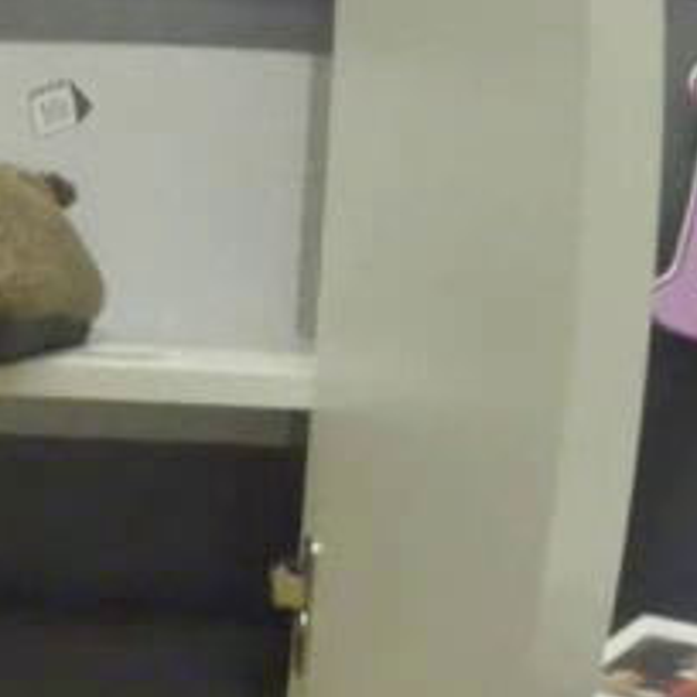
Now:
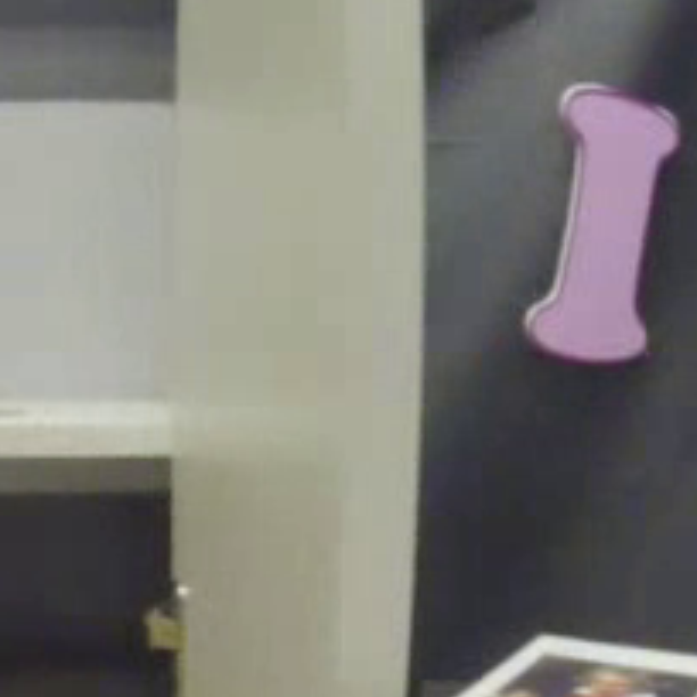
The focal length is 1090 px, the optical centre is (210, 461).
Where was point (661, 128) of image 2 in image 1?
out of view
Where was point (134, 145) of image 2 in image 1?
[268, 94]
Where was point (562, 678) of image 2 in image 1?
[666, 660]
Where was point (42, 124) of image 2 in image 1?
[173, 69]
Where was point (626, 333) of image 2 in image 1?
out of view
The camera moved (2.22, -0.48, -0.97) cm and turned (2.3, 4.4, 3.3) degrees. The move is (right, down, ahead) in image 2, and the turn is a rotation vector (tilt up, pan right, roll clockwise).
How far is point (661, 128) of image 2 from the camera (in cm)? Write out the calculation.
Match in image 1: out of view, so can't triangulate
Depth ≈ 93.6 cm
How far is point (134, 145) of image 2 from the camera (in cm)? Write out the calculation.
Match in image 1: (268, 94)
Lens distortion: too large to triangulate
Depth ≈ 67.7 cm
